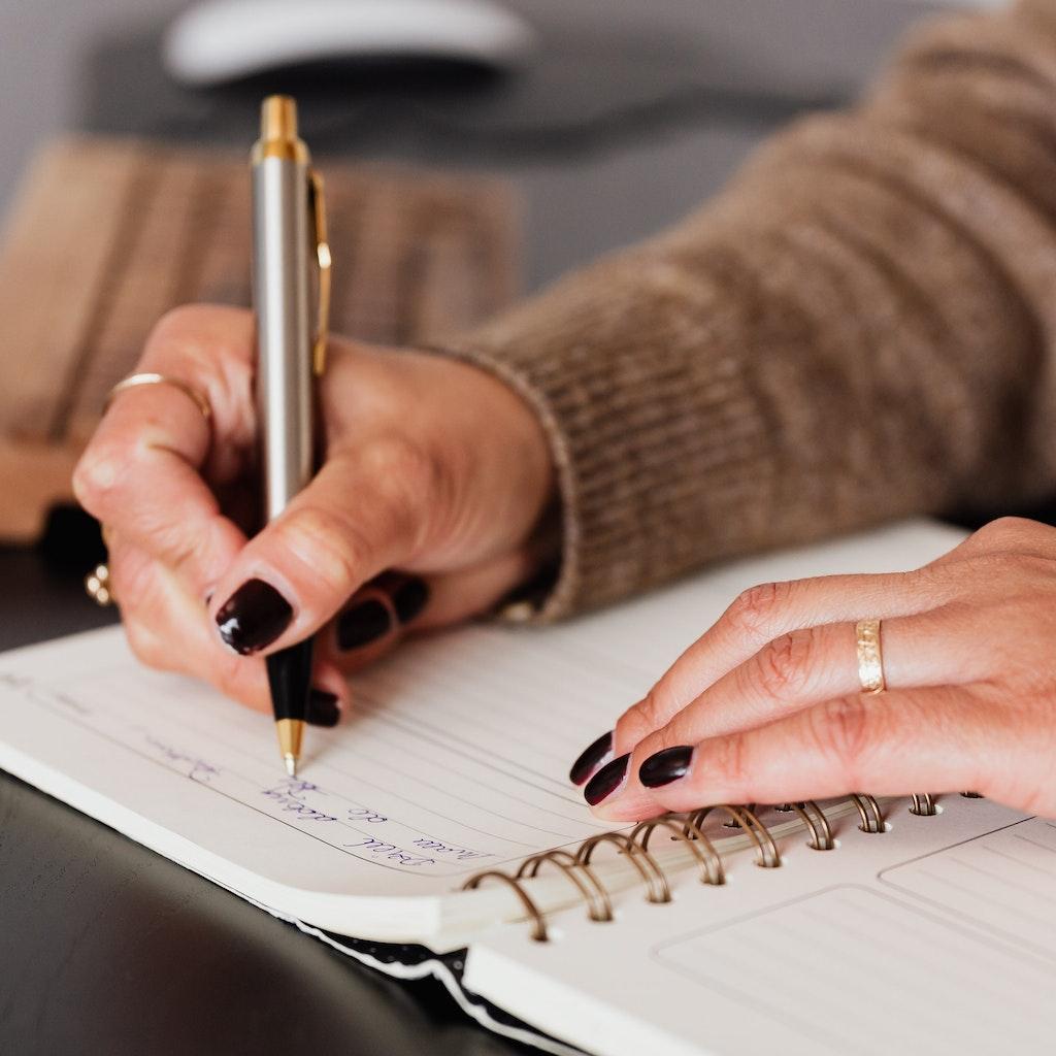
(1) Less than 60cm from the camera: is that where the gold pen clip is? True or false?
Solution: true
(2) Which sits in front relative to the camera, the gold ring @ 161,382 or the surface at 1036,180?
Solution: the gold ring @ 161,382
(3) Which of these two is further from the camera: the surface at 814,217, the silver ballpoint pen?
Solution: the surface at 814,217
(4) Please give distance of the gold pen clip @ 323,270 from the gold ring @ 161,382.
Solution: 3.9cm
(5) How far does the surface at 330,545 lie from the point of view of this shot?
Solution: 40.2cm
(6) distance camera the surface at 584,692
Solution: 42.8cm
(7) Give an estimate of the distance between the surface at 1036,180 and the silver ballpoint pen @ 288,359.
Solution: 24.9cm
